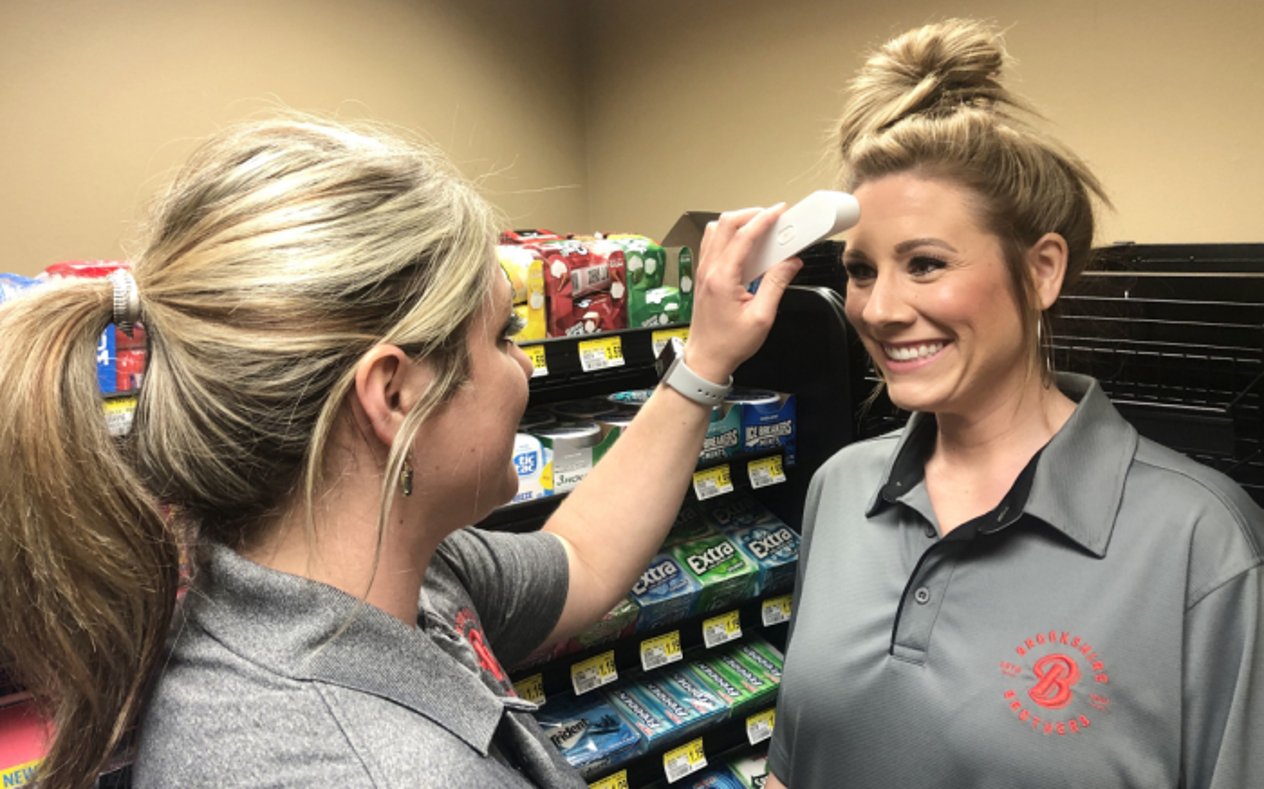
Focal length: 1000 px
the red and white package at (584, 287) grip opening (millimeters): 89
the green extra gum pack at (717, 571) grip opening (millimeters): 80
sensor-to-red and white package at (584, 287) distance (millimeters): 960
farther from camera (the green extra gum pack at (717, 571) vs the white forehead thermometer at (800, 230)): green extra gum pack
